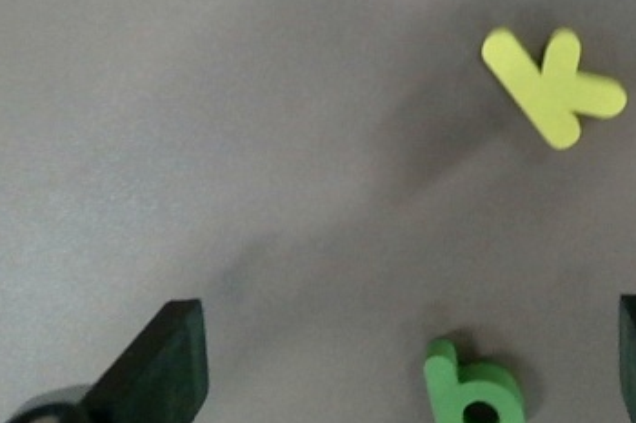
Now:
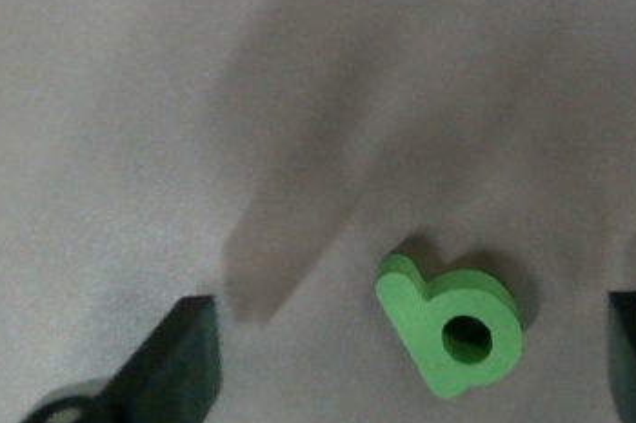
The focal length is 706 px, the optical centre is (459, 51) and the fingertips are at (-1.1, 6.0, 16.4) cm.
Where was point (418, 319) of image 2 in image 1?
[448, 396]
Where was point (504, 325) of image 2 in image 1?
[511, 417]
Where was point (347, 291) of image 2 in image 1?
[398, 356]
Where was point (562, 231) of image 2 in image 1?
[572, 346]
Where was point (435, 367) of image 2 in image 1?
out of view
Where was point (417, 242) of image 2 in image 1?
[462, 334]
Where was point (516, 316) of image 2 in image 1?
[523, 411]
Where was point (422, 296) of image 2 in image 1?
[456, 379]
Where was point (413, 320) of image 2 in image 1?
[444, 395]
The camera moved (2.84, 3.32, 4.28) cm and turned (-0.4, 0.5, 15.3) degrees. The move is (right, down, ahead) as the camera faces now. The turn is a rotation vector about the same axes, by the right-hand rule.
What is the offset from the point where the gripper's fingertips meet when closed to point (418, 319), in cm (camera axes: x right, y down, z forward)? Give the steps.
Same point in image 1: (448, 396)
Lens distortion: small
Corrected for the turn = (448, 396) rotated by (0.4, -0.5, -15.3) degrees = (532, 381)
Shift in x = 532 - 418 = 114 px
Pixels from centre = 532 - 459 = 73 px
Depth = (focal length * move right - pixels from centre * move ahead) / shift = (706 * 2.84 - 73 * 4.28) / 114 = (2005.04 - 312.44) / 114 = 1692.6 / 114 = 14.8 cm
Right of the camera = (x - centre x) * depth / focal length = (418 - 459) * 14.8 / 706 = -0.9 cm
Down from the camera = (y - centre y) * depth / focal length = (319 - 51) * 14.8 / 706 = 5.6 cm
From the fingertips = (right, down, depth) - fingertips = (-0.9, 5.6, 14.8) - (-1.1, 6.0, 16.4) = (0.2, -0.4, -1.6) cm
Would closing now pinch that exact spot? yes
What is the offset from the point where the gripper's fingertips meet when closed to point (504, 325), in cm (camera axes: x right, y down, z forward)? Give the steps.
Same point in image 1: (511, 417)
Lens distortion: small
Corrected for the turn = (511, 417) rotated by (0.4, -0.5, -15.3) degrees = (598, 385)
Shift in x = 598 - 504 = 94 px
Pixels from centre = 598 - 459 = 139 px
Depth = (focal length * move right - pixels from centre * move ahead) / shift = (706 * 2.84 - 139 * 4.28) / 94 = (2005.04 - 594.92) / 94 = 1410.12 / 94 = 15.0 cm
Right of the camera = (x - centre x) * depth / focal length = (504 - 459) * 15.0 / 706 = 1.0 cm
Down from the camera = (y - centre y) * depth / focal length = (325 - 51) * 15.0 / 706 = 5.8 cm
From the fingertips = (right, down, depth) - fingertips = (1.0, 5.8, 15.0) - (-1.1, 6.0, 16.4) = (2.1, -0.2, -1.4) cm
Would closing now pinch that exact spot? maybe
